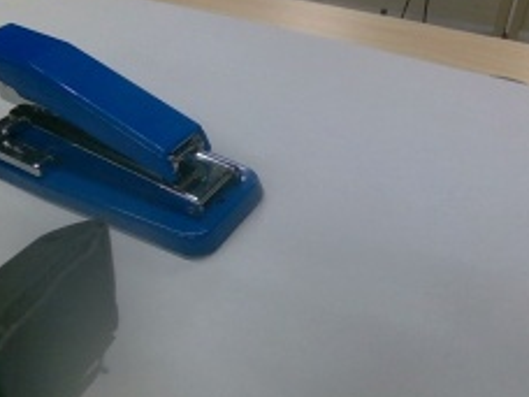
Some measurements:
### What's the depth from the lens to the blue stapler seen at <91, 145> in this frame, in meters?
The camera is 0.211 meters from the blue stapler seen at <91, 145>.

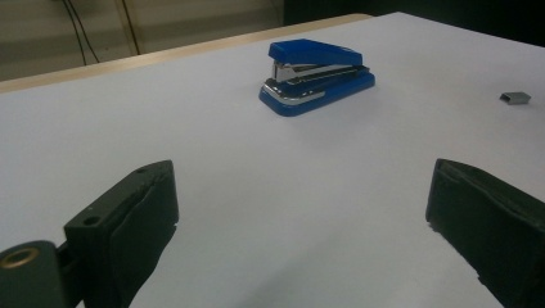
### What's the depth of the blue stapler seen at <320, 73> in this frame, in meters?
The camera is 0.289 meters from the blue stapler seen at <320, 73>.

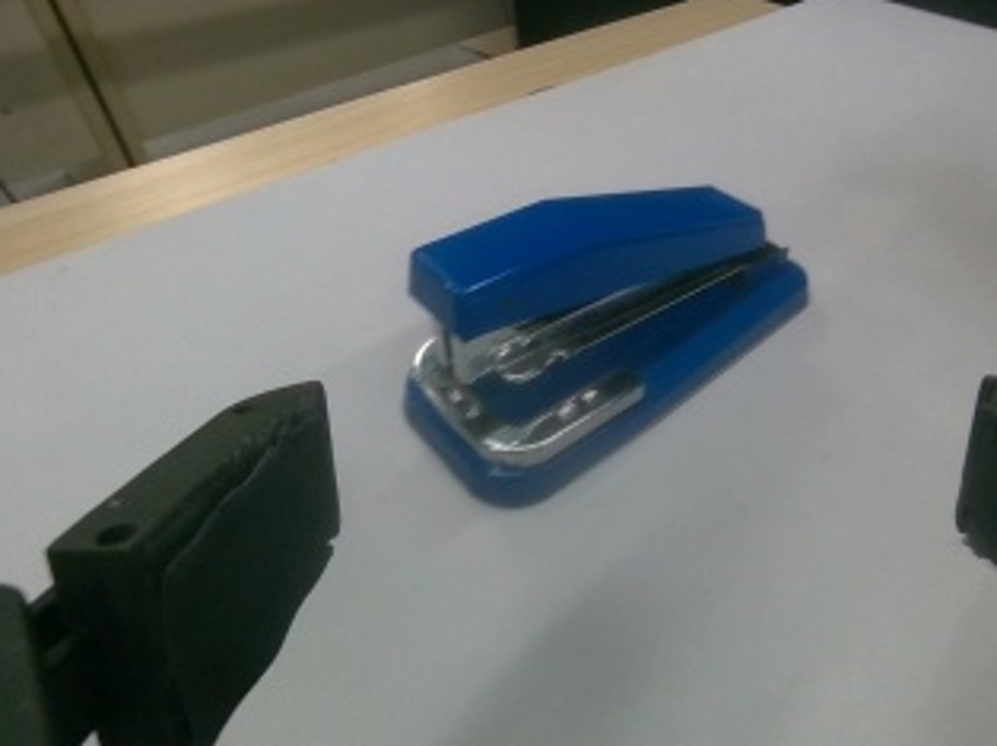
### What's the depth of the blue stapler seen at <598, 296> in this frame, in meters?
The camera is 0.174 meters from the blue stapler seen at <598, 296>.

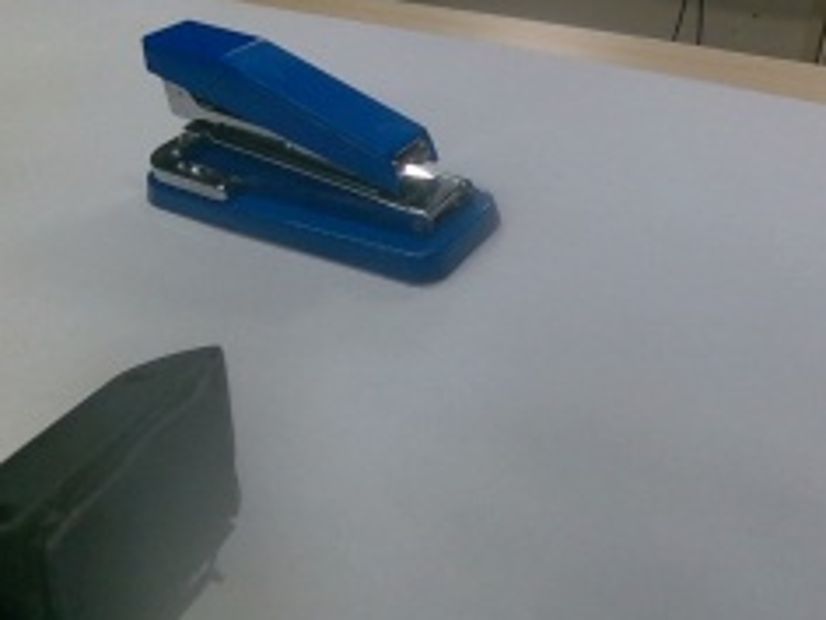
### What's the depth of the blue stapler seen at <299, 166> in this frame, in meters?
The camera is 0.260 meters from the blue stapler seen at <299, 166>.

